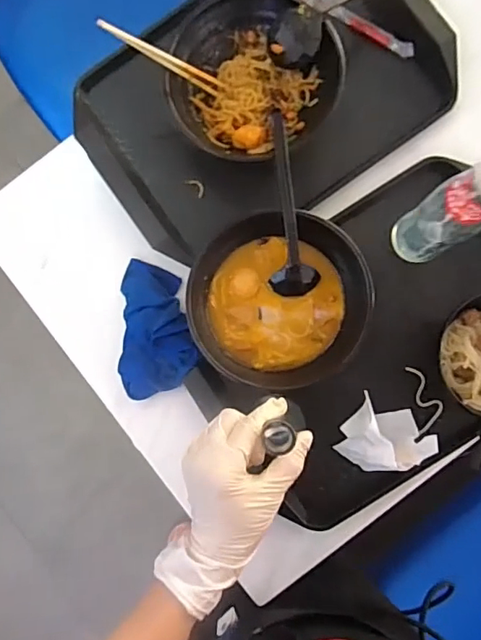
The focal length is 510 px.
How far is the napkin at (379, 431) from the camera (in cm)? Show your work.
Edge pixels: (363, 401), (437, 453)
Real size ≈ 10.2 cm
Size in pixels = sqrt((437 - 363)^2 + (453 - 401)^2) = 90 px
Distance from the camera = focal length * real size / size in pixels = 510 * 10.2 / 90 = 57.8 cm
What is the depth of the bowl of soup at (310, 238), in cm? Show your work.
Edge pixels: (185, 301), (374, 301)
Real size ≈ 21.1 cm
Size in pixels = 374 - 185 = 189 px
Distance from the camera = focal length * real size / size in pixels = 510 * 21.1 / 189 = 56.9 cm
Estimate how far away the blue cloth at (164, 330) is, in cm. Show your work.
Edge pixels: (144, 261), (140, 401)
Real size ≈ 16.2 cm
Size in pixels = sqrt((144 - 140)^2 + (401 - 261)^2) = 140 px
Distance from the camera = focal length * real size / size in pixels = 510 * 16.2 / 140 = 59.0 cm
